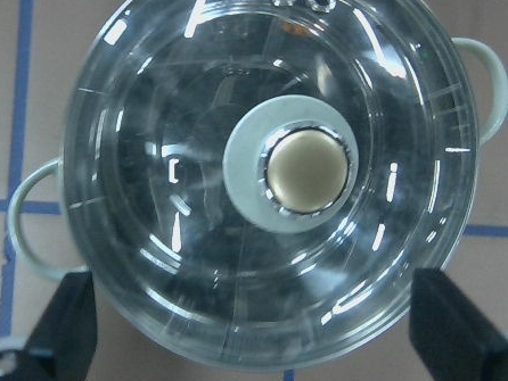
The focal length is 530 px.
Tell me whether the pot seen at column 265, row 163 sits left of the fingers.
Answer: no
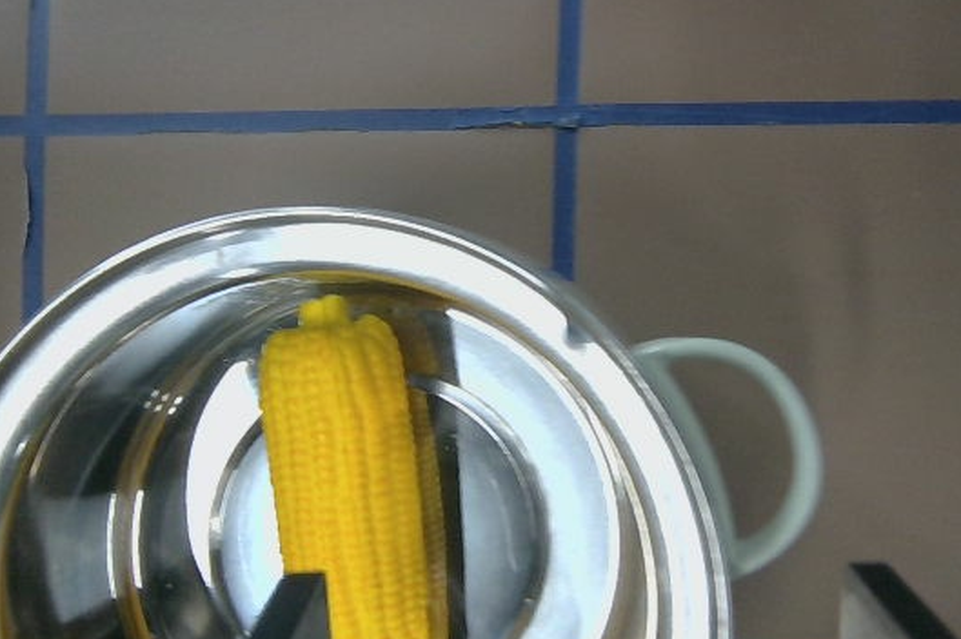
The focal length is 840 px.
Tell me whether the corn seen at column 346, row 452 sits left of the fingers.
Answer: yes
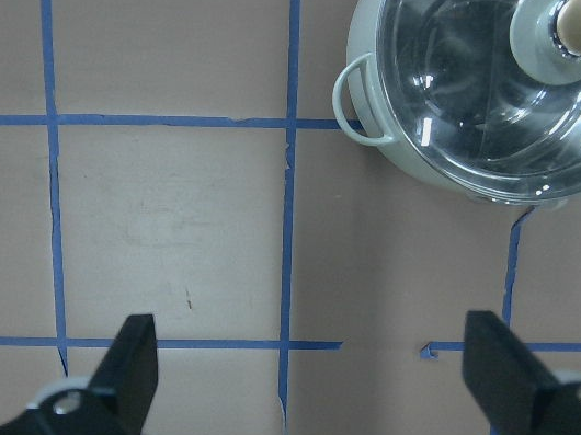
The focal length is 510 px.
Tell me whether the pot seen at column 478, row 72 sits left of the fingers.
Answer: no
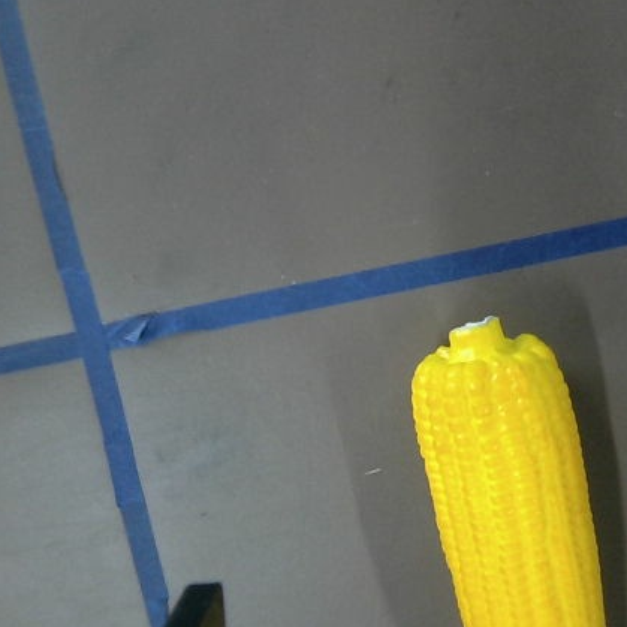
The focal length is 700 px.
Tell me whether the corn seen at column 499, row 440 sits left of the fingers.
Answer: no
